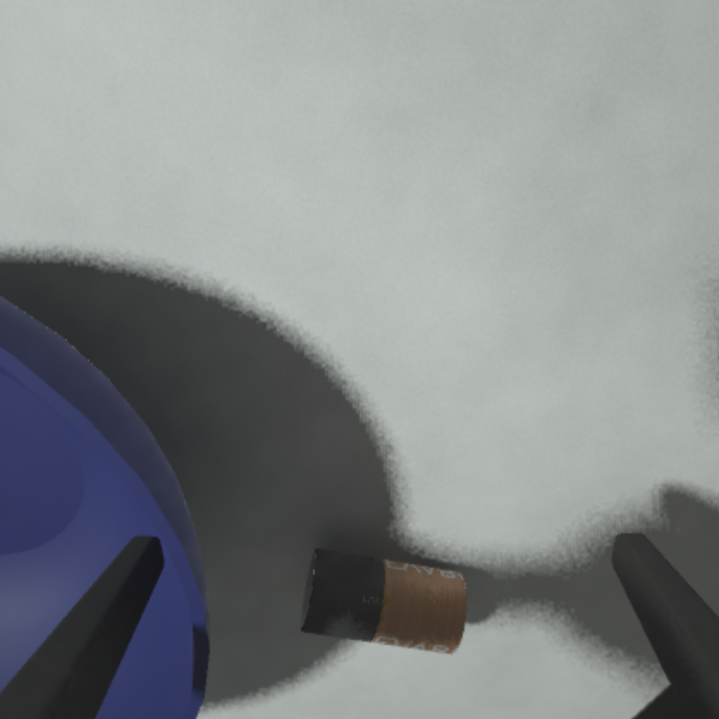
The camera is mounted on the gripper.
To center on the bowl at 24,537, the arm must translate left.
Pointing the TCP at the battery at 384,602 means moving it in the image down.
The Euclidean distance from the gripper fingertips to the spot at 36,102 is 13.5 centimetres.
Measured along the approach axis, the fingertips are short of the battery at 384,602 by 2.5 centimetres.
